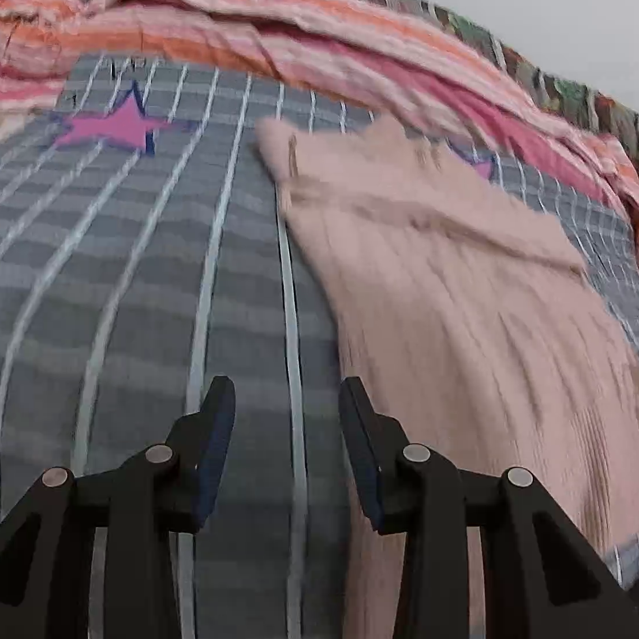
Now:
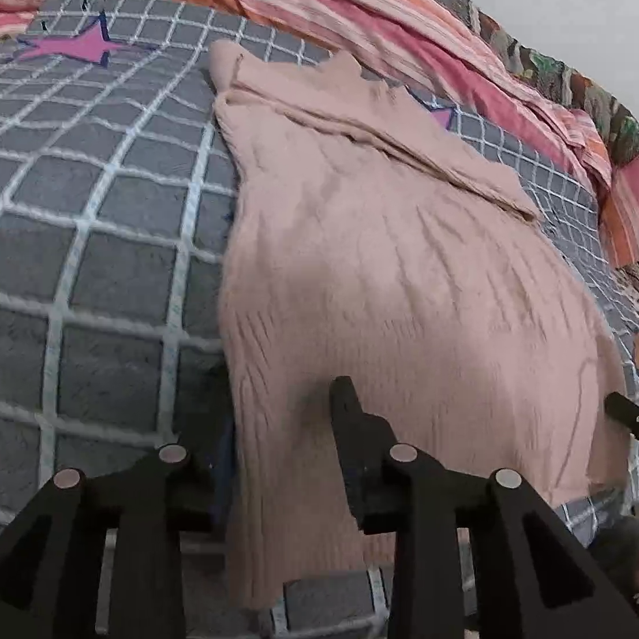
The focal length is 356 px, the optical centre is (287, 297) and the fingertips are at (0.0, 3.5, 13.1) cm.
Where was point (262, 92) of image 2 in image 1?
[324, 185]
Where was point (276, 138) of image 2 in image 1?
[351, 247]
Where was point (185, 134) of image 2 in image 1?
[263, 254]
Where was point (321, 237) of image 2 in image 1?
[417, 368]
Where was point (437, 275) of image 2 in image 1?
[513, 380]
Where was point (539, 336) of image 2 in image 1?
[596, 411]
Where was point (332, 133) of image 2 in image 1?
[398, 225]
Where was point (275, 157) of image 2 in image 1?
[356, 273]
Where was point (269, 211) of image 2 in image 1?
[368, 349]
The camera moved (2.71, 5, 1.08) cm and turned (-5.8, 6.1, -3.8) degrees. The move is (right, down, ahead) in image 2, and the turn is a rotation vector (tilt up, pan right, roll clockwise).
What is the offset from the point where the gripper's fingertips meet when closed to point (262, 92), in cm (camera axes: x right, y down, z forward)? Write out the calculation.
In image 1: (324, 185)
Lens distortion: too large to triangulate
Estimated depth ≈ 24.9 cm
Right of the camera ≈ -2.0 cm
Down from the camera ≈ -16.3 cm
From the fingertips = (right, down, depth) − fingertips = (-2.0, -16.3, 24.9) − (0.0, 3.5, 13.1) = (-2.0, -19.8, 11.8) cm
If I closed now, would that point be between the fingertips? no
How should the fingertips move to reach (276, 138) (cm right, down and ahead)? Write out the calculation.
In image 1: (351, 247)
Lens distortion: too large to triangulate
Estimated depth ≈ 21.4 cm
Right of the camera ≈ -0.7 cm
Down from the camera ≈ -10.3 cm
From the fingertips = (right, down, depth) − fingertips = (-0.7, -10.3, 21.4) − (0.0, 3.5, 13.1) = (-0.7, -13.8, 8.3) cm
If I closed now, would that point be between the fingertips? no
